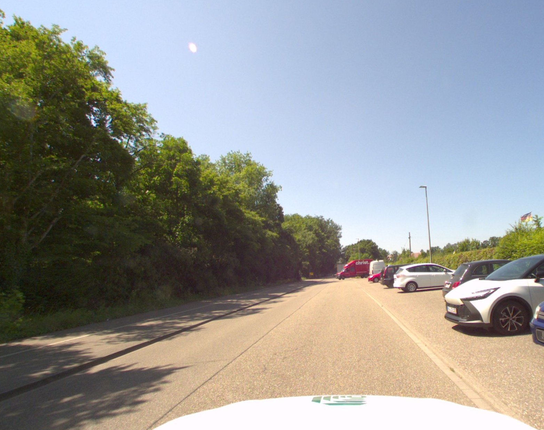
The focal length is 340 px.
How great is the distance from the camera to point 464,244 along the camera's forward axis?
27.2m

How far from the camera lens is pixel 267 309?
15.1 metres

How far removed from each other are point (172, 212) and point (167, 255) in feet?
15.9

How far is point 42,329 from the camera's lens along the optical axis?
38.4ft

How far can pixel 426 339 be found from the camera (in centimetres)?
622

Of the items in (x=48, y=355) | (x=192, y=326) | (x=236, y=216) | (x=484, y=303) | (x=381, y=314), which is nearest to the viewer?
(x=484, y=303)

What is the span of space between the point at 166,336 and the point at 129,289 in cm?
1000

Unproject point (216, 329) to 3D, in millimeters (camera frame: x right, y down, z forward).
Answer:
(-1606, 3383, 10119)

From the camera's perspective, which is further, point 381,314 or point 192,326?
point 192,326

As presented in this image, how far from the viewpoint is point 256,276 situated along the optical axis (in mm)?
40121

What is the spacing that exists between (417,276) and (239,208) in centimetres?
2585

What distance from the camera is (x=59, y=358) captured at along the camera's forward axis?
24.8 feet

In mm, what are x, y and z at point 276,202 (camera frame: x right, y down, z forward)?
(1080, -1961, 59567)

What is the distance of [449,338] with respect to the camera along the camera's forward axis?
19.9ft

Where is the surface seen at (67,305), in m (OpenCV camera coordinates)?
(-7.74, 3.56, 14.36)

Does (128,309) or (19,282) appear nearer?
(19,282)

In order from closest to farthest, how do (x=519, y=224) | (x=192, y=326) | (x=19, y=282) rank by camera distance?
(x=192, y=326) < (x=19, y=282) < (x=519, y=224)

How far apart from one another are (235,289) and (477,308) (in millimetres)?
25707

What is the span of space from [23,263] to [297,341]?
40.2 ft

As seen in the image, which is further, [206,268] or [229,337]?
[206,268]

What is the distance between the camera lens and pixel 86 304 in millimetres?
15082

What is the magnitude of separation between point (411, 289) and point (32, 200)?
17706 mm

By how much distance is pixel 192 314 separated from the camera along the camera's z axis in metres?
14.7
